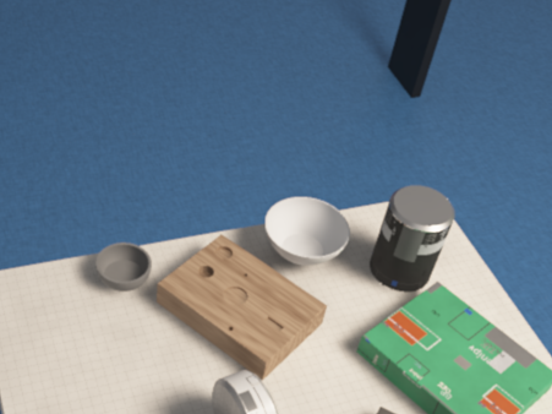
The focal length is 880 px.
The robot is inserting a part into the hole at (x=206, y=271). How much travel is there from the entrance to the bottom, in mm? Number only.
11
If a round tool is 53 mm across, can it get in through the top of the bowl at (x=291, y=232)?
yes
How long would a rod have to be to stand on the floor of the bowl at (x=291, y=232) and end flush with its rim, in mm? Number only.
39
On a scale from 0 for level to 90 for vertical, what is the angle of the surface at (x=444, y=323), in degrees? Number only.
0
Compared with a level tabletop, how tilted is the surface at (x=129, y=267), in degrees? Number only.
2
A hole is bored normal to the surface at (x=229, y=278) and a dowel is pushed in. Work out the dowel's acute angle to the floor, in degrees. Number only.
90
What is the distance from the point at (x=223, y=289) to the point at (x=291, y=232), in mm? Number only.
153
